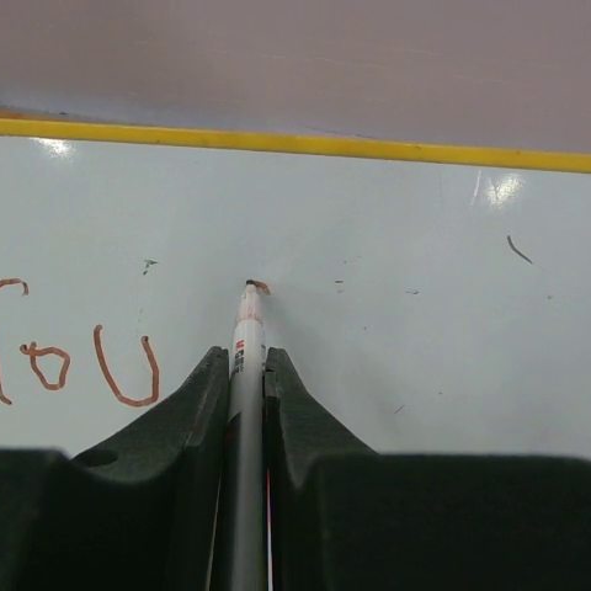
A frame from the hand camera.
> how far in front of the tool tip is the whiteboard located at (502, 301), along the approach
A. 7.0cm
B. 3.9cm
B
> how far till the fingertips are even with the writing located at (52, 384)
3.1cm
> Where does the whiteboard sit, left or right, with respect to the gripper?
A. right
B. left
A
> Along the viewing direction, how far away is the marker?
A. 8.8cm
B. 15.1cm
A
